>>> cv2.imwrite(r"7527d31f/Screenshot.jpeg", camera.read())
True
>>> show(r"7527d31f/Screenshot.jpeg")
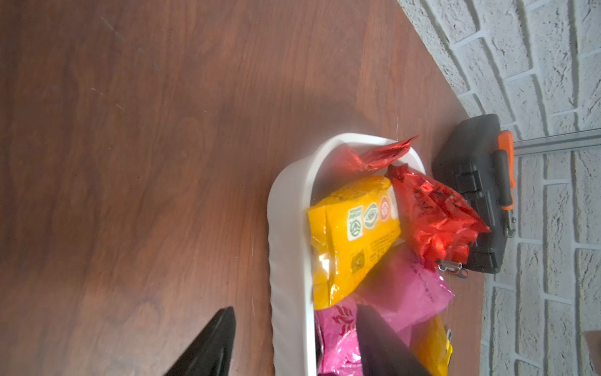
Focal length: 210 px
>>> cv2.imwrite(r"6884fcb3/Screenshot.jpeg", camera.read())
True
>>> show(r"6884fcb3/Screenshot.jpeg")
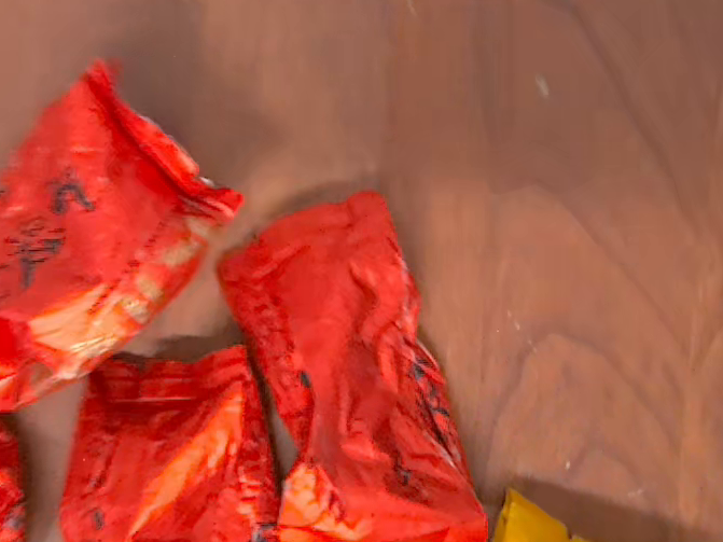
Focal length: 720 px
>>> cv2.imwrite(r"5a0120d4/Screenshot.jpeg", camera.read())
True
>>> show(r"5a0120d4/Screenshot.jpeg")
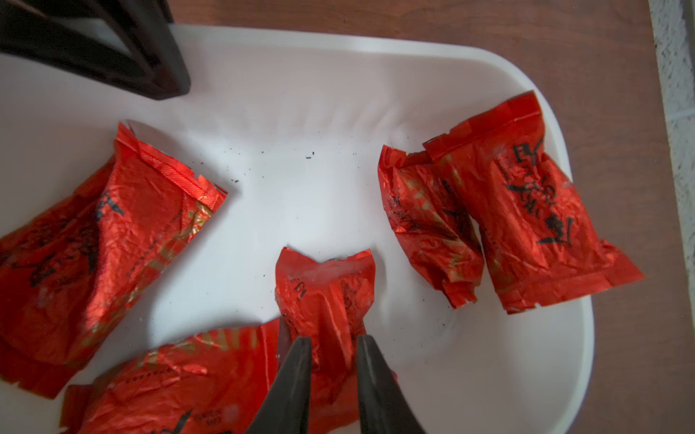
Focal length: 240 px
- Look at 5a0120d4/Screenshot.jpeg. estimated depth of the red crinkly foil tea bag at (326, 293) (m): 0.100
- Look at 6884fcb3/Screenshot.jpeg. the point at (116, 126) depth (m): 0.180
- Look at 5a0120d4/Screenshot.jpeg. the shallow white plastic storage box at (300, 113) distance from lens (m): 0.126
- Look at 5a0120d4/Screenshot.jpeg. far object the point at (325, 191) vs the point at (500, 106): point at (325, 191)
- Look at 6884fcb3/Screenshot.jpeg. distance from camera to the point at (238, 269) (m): 0.203
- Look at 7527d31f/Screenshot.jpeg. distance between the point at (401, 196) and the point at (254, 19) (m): 0.181
